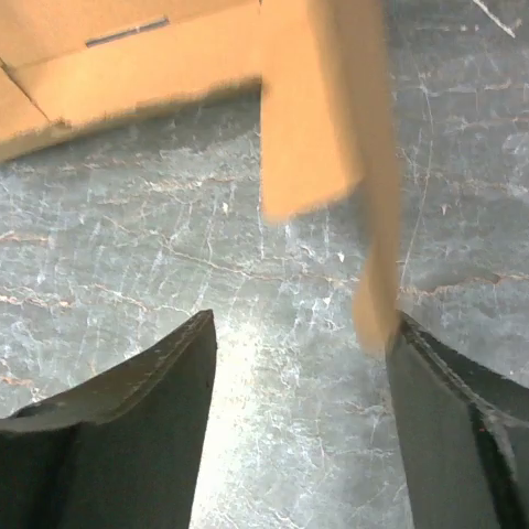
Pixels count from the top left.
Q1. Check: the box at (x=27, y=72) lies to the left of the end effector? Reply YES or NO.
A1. YES

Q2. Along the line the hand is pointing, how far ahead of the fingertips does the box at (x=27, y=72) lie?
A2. Around 8.7 inches forward.

